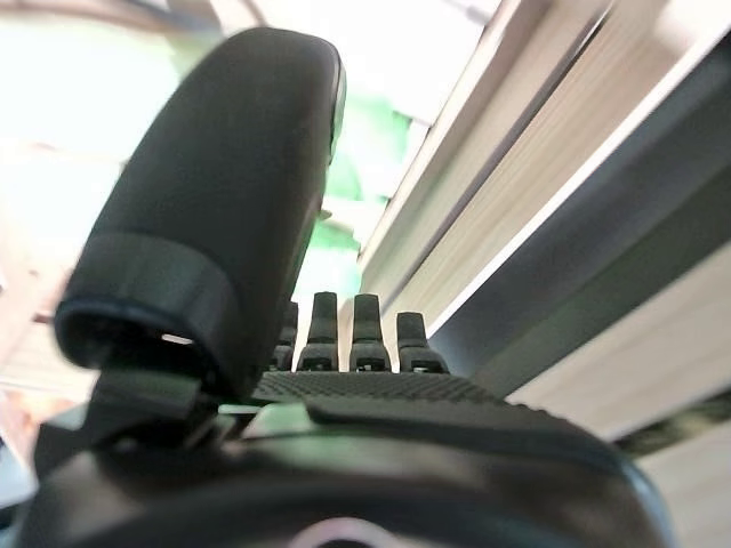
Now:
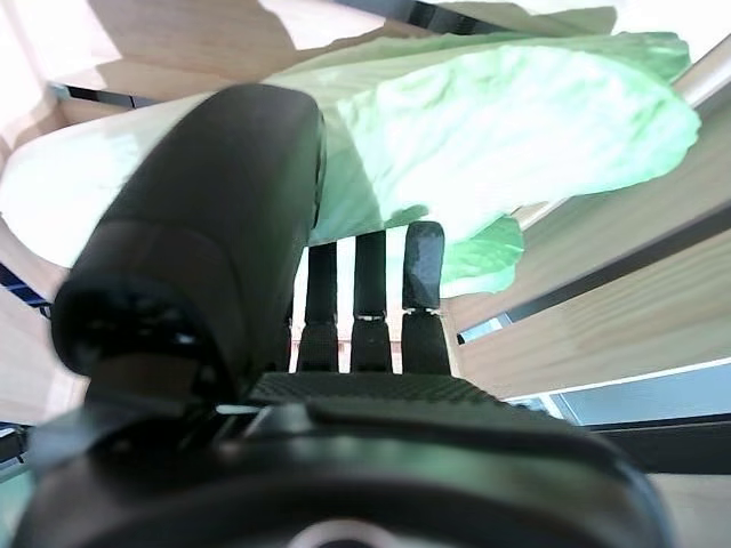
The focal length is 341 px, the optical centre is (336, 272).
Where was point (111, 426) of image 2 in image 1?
on the gripper
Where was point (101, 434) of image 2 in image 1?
on the gripper
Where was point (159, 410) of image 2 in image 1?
on the gripper
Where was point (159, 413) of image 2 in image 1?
on the gripper
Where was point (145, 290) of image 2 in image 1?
on the gripper
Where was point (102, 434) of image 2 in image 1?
on the gripper
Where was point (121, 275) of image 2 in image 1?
on the gripper
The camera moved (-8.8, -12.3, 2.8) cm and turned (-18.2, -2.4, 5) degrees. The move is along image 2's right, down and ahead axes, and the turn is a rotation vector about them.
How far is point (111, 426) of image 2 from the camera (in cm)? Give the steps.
Match in image 1: it moves with the camera, so can't triangulate
Depth by eye ≈ 4.9 cm
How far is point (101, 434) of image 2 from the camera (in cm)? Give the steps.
Match in image 1: it moves with the camera, so can't triangulate
Depth by eye ≈ 5.0 cm
